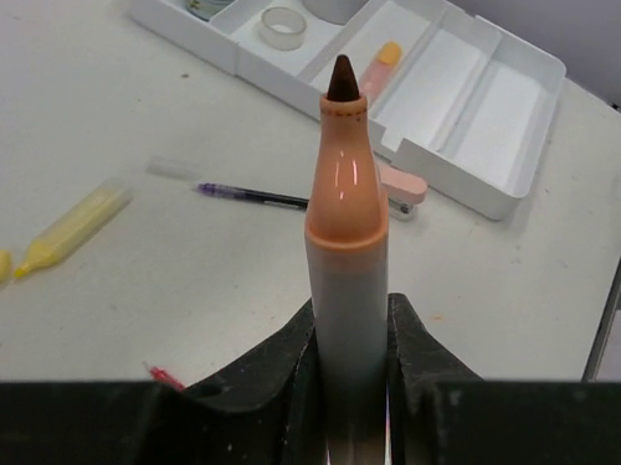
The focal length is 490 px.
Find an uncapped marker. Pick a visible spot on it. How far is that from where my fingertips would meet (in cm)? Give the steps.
Where the fingertips would meet: at (361, 303), depth ≈ 14.9 cm
Uncapped marker: at (348, 269), depth ≈ 8.4 cm
Ahead = object depth − fingertip depth = 8.4 − 14.9 = -6.5 cm
Right of the fingertips ≈ 0.0 cm
Down from the fingertips ≈ -1.3 cm
Distance = √(ahead² + right² + down²) = √((-6.5)² + 0.0² + (-1.3)²) = 6.6 cm
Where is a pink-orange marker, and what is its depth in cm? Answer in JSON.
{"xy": [383, 65], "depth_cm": 55.3}
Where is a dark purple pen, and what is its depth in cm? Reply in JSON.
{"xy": [253, 195], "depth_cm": 43.2}
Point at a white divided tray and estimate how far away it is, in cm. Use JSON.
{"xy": [513, 158], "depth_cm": 56.2}
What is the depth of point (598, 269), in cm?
51.8
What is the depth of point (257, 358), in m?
0.092
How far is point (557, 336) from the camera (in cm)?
45.8
